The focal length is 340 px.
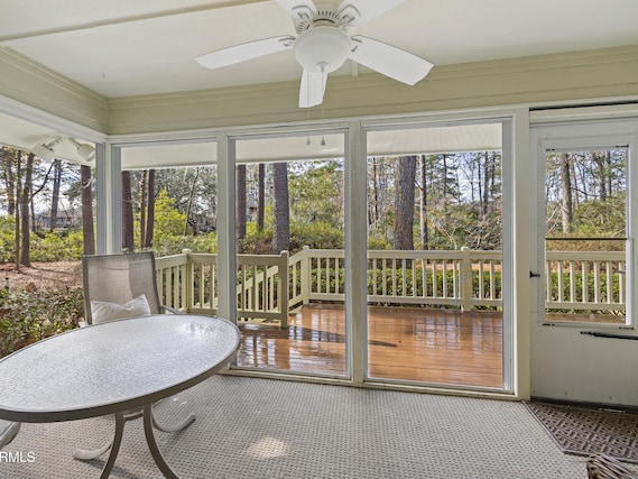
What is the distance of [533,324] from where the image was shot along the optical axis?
2.70 m

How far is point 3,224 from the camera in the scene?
93.8 inches

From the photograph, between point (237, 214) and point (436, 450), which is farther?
point (237, 214)

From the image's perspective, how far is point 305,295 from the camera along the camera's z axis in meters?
3.09

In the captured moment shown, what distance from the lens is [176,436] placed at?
2.06m

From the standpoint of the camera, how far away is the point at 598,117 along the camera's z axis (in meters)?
2.58

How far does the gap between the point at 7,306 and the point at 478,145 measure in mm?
3766

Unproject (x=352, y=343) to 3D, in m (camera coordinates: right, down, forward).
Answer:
(0.27, 0.86, 2.85)

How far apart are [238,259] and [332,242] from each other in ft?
2.90

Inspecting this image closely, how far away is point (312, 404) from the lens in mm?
2516

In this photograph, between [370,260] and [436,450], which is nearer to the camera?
[436,450]

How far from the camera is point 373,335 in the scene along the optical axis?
296cm

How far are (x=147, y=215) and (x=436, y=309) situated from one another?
9.24 feet

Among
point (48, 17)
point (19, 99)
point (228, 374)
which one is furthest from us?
point (228, 374)

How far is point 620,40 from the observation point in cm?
236

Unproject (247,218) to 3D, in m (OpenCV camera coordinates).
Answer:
(-0.66, -0.19, 3.11)

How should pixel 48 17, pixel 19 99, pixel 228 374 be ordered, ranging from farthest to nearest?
pixel 228 374, pixel 19 99, pixel 48 17

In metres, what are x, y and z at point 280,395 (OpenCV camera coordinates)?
(-0.30, 1.20, 2.65)

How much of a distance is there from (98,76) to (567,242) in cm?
391

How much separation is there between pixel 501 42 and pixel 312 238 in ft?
6.40

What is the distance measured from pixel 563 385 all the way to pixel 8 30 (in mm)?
4499

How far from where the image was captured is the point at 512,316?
2687 mm

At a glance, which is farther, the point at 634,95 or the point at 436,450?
the point at 634,95
